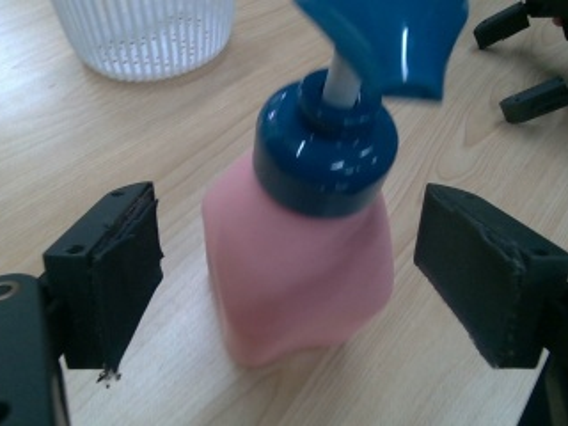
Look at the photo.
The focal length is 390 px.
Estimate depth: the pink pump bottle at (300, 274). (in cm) 13.2 centimeters.
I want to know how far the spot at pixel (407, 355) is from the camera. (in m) 0.201 meters.
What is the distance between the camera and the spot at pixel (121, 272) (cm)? 8.0 centimeters.
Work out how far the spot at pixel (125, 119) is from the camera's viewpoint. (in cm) 26.4 centimeters.
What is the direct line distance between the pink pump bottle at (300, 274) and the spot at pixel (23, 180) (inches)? 7.7 inches.
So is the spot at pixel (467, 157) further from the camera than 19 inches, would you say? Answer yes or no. No.
